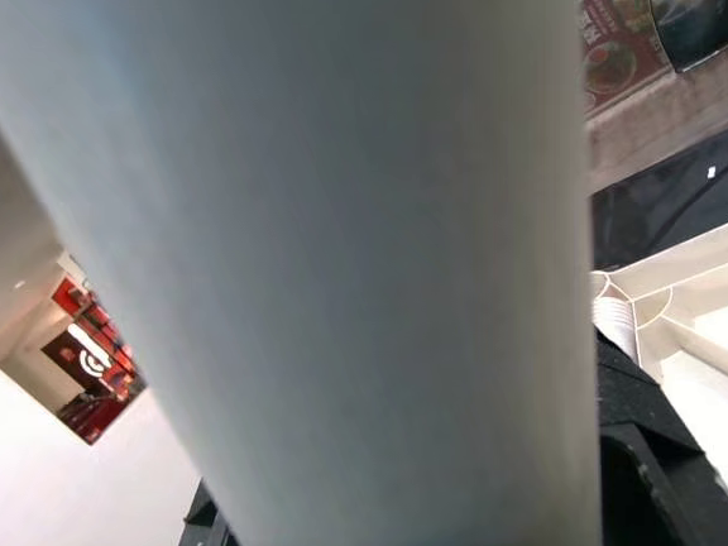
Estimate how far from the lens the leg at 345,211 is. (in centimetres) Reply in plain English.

Depth: 4.7cm.

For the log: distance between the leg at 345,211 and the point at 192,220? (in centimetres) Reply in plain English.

Somewhere around 1.4cm.

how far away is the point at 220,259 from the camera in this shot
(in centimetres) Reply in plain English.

Roughly 4.9cm.

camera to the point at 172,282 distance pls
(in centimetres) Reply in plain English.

It's roughly 5.2cm from the lens.

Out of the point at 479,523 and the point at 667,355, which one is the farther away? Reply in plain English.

Looks like the point at 667,355.

